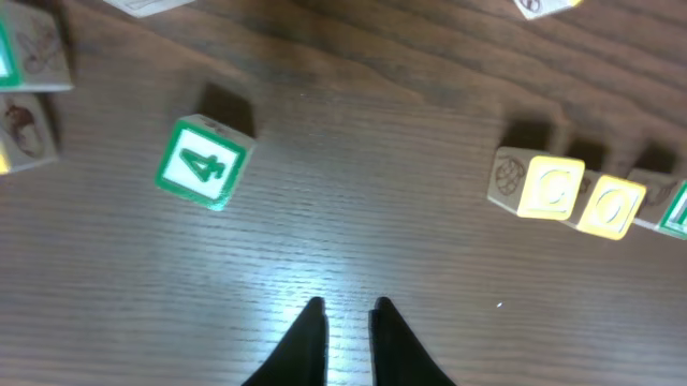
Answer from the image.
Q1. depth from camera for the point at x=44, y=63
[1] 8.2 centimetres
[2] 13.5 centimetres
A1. 2

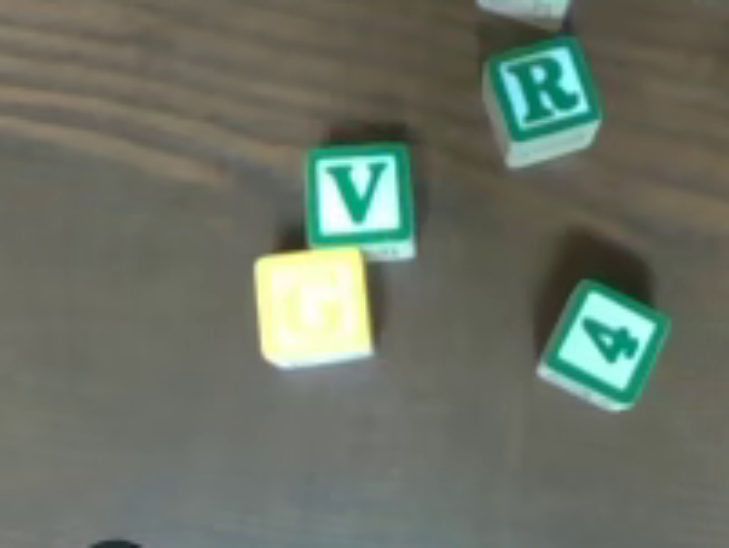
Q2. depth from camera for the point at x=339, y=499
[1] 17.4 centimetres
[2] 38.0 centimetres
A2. 2

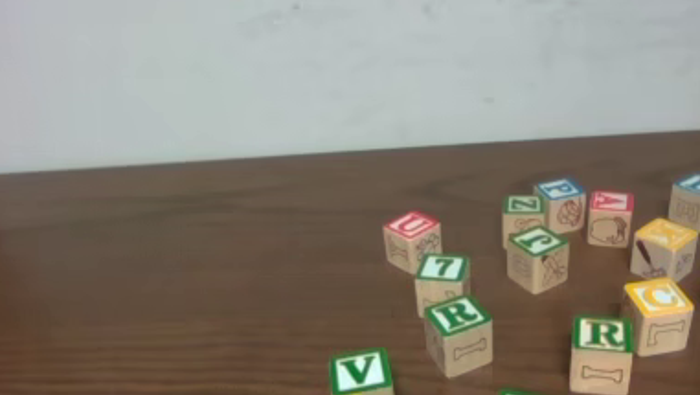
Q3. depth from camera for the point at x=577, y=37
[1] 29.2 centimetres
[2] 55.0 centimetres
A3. 2

